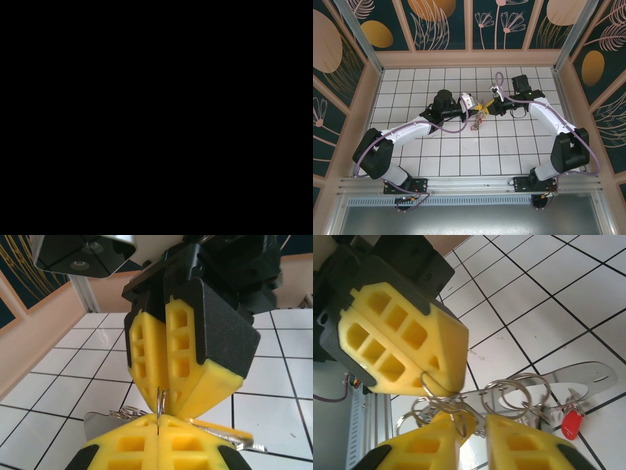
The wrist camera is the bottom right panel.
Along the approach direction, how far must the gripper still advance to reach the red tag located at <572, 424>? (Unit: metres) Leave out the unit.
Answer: 0.110
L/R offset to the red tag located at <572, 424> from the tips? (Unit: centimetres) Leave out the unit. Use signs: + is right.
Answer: 12.8
